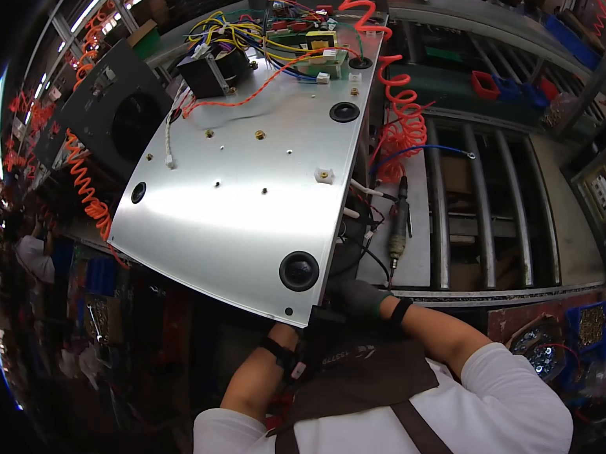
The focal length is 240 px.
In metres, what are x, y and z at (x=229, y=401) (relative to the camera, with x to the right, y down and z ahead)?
(-0.126, 0.268, 0.291)

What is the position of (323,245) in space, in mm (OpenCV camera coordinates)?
(15, 14, 180)

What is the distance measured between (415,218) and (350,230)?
0.191 metres

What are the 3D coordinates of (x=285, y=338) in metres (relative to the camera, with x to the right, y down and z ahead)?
(-0.037, 0.198, 0.399)

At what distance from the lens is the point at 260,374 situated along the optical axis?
333 millimetres

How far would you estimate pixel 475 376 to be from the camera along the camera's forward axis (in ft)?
0.655

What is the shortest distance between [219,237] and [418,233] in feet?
1.714

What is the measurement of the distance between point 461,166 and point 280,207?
1.140m

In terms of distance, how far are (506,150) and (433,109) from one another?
0.316 m

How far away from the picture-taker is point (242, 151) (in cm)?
23.2

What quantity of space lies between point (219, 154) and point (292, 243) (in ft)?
0.434

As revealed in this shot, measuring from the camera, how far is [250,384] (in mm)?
317

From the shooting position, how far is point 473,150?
0.620m

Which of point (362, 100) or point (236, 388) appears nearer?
point (362, 100)

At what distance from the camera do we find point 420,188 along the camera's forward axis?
0.613 m

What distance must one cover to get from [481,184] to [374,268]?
0.439 metres

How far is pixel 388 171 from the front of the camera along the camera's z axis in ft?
1.950

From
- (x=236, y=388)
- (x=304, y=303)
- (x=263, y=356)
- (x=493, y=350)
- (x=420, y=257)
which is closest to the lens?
(x=304, y=303)

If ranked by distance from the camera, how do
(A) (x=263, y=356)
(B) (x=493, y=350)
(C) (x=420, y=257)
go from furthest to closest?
(C) (x=420, y=257) > (A) (x=263, y=356) > (B) (x=493, y=350)

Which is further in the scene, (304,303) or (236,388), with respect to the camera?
(236,388)

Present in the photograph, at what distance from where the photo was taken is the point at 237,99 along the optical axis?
282 mm

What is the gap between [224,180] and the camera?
0.224m

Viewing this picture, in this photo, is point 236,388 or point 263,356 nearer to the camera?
point 236,388
